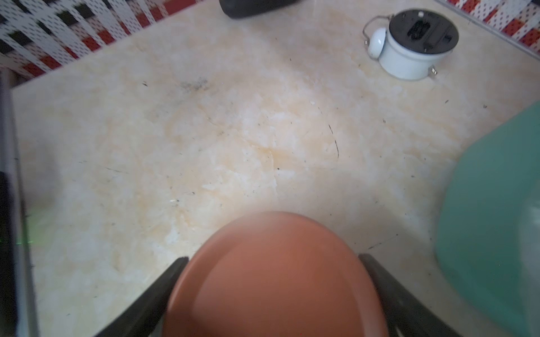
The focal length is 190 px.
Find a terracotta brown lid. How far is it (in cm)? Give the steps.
Position in the image: (274, 280)
Edge pixels: (181, 274), (368, 274)
Span in the image = 368 - 181 = 187 px
Real span ≈ 7.6 cm
Depth = focal length * real span / span in the image = 190 * 7.6 / 187 = 7.7 cm
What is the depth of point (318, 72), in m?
0.299
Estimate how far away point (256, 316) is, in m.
0.071
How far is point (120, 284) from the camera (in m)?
0.202
